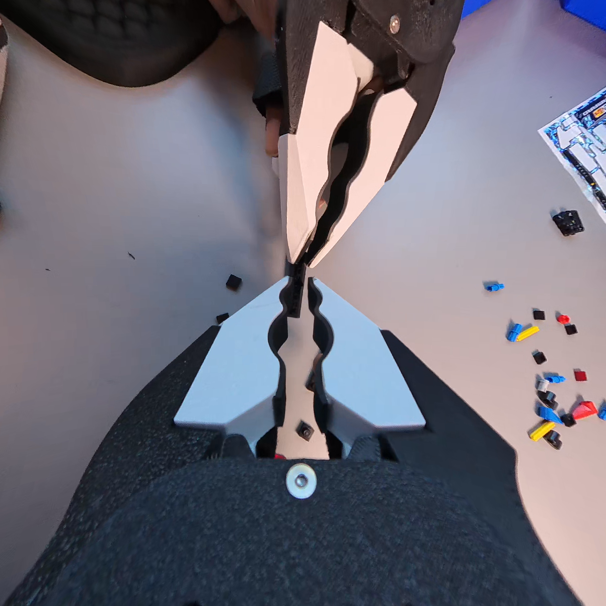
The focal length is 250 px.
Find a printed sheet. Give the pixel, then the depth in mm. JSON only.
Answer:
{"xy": [583, 147], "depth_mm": 266}

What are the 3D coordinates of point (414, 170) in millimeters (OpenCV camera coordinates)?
(97, -115, 221)

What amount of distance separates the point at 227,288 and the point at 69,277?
0.306 ft

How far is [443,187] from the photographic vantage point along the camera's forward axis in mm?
224

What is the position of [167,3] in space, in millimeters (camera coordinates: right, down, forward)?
(-96, -212, 180)

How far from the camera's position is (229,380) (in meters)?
0.075

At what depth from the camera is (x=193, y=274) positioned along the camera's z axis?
0.170 m

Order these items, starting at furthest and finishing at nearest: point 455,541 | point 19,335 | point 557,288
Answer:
point 557,288 → point 19,335 → point 455,541

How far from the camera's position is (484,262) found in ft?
0.717

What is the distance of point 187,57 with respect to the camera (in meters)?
0.191

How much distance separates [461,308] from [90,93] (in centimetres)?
31.6

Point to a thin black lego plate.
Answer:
[295, 295]

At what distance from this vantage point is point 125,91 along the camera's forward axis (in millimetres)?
182

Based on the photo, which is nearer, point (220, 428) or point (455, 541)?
point (455, 541)

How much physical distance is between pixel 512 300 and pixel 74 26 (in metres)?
0.374

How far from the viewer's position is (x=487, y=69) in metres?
0.261

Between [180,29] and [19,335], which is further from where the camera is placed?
[180,29]

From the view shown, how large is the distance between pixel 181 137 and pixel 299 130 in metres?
0.120

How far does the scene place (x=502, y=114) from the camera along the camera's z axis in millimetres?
254
